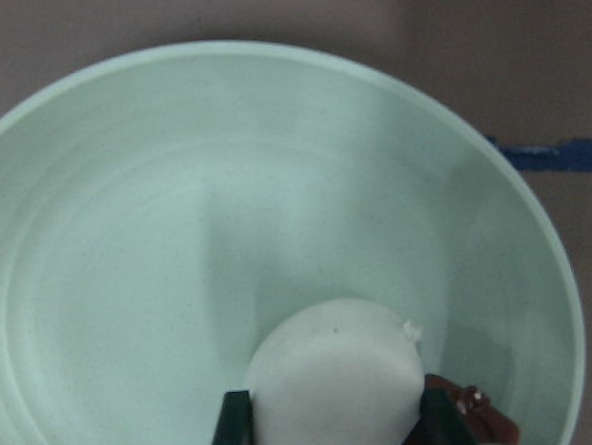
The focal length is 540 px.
The distance from the camera to the point at (268, 210) is 16.4 cm.
In camera coordinates, the point at (308, 79) has a depth of 13.8 cm.
The distance of the point at (268, 210) from the point at (301, 223) is about 1.1 cm.
